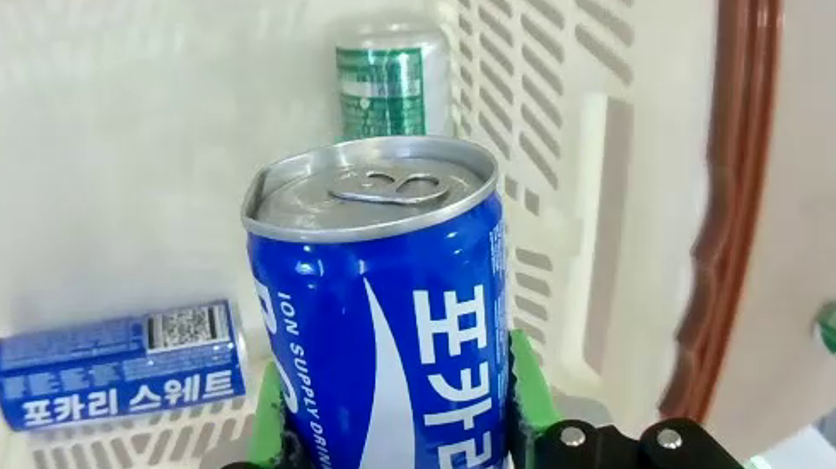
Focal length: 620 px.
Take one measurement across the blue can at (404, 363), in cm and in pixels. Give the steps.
Physical size ≈ 4.6 cm
Edge pixels: (280, 378), (509, 352)
Apparent size = √((509 − 280)² + (378 − 352)²) = 230 px
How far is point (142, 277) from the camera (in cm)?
31.3
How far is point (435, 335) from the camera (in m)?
0.108
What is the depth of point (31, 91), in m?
0.262
